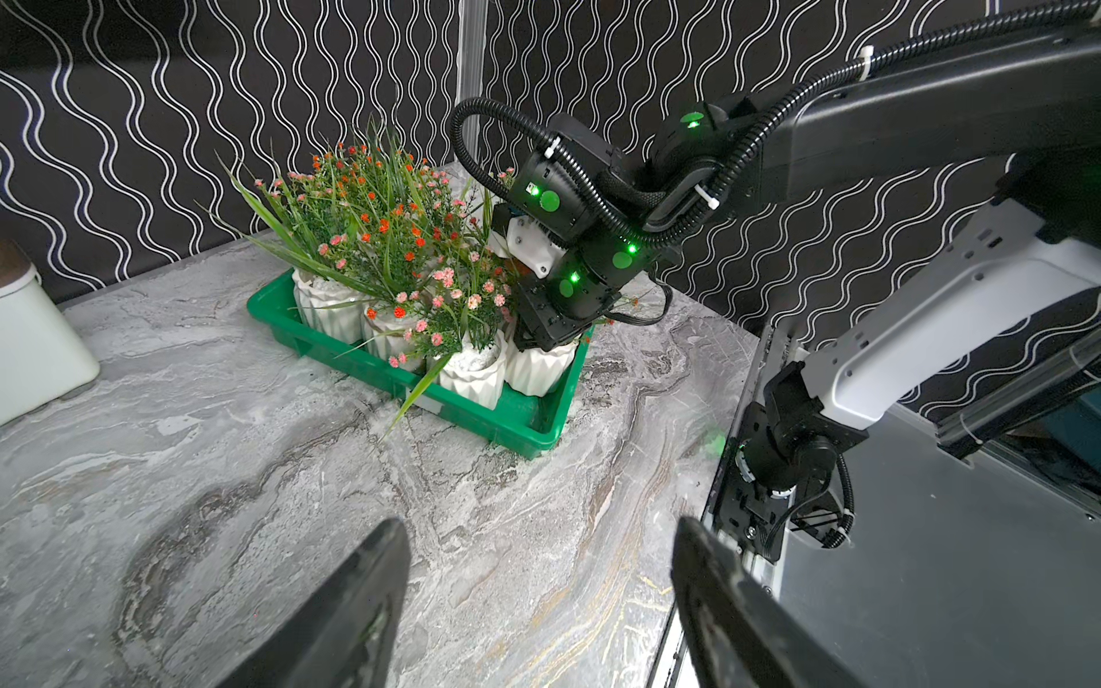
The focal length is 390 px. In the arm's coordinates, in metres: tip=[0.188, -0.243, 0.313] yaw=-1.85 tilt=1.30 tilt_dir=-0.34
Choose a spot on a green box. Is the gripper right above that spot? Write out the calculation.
Green box: at (506, 421)
Where the gripper would land: below the image
Gap right in the image ~ 0.011 m
Gap up in the image ~ 0.193 m
Image right, in the arm's axes = (cos(yaw), sin(yaw)) = (cos(-1.85), sin(-1.85)) = (-0.276, -0.961)
Image up, in the arm's axes = (-sin(yaw), cos(yaw)) = (0.961, -0.276)
Move = gap right * image right + gap up * image up = 0.011 * (-0.276, -0.961) + 0.193 * (0.961, -0.276) = (0.182, -0.064) m
New position = tip + move = (0.188, -0.243) + (0.182, -0.064) = (0.370, -0.307) m
Distance to move = sqrt(0.182**2 + (-0.064)**2) = 0.193 m
Lined up (within 0.02 m)? 0.193 >= 0.02, so no
